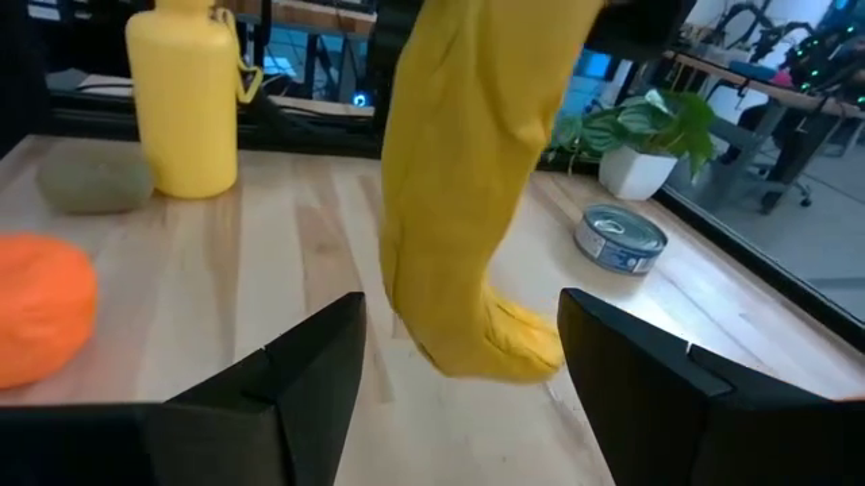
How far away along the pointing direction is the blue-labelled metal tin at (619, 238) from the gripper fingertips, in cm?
30.5 centimetres in the pointing direction.
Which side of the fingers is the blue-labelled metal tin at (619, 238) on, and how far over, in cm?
17.3 centimetres to the right, approximately.
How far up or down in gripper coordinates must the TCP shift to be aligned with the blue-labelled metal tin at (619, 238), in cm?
Move 9.5 centimetres down.
